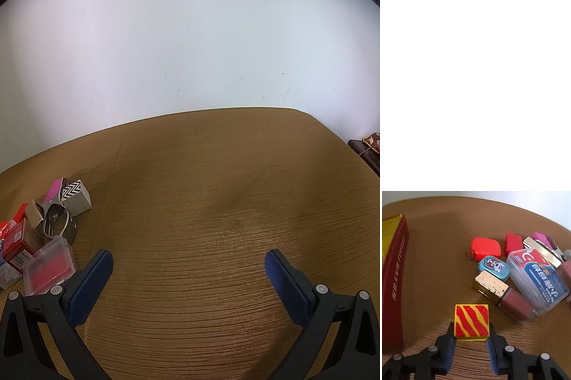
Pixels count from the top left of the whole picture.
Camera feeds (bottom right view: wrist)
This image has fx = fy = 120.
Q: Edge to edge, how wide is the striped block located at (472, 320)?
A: 29 mm
